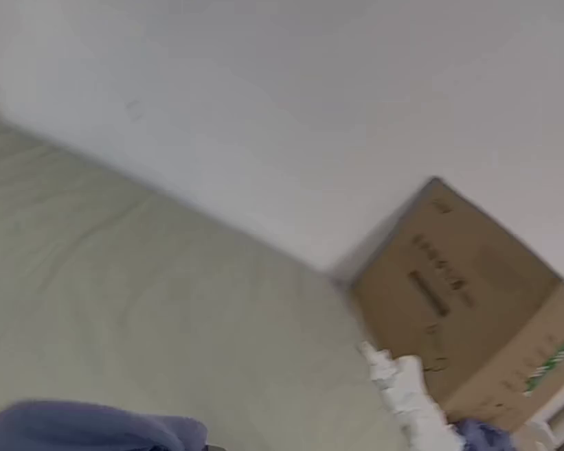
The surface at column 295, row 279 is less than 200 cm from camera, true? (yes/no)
Yes.
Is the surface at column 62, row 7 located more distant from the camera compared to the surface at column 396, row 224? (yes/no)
No.
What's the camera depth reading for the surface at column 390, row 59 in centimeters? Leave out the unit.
108
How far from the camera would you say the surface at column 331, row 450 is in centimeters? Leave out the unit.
58
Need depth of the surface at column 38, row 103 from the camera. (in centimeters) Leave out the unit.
88
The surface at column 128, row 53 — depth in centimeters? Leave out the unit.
90
